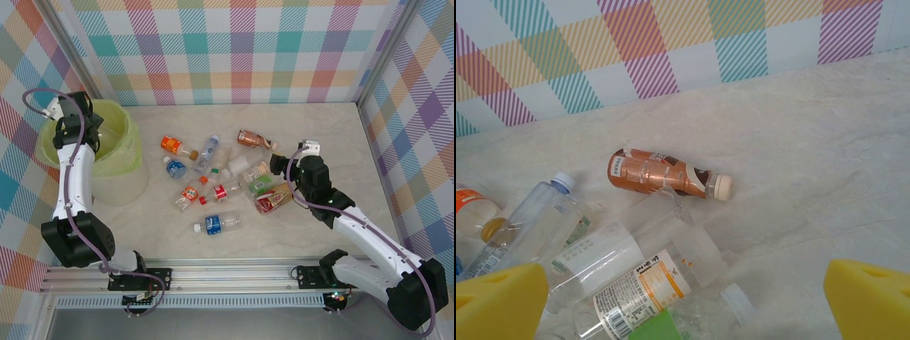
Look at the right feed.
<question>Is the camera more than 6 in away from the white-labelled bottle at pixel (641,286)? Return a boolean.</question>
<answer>true</answer>
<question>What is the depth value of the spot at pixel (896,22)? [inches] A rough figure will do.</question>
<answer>approx. 18 in</answer>
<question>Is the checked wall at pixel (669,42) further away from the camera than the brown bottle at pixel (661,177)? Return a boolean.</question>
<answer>true</answer>
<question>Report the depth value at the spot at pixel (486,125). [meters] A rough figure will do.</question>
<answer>approx. 0.67 m</answer>
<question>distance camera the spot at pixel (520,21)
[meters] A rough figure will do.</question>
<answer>approx. 0.48 m</answer>
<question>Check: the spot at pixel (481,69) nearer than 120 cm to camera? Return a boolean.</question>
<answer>true</answer>
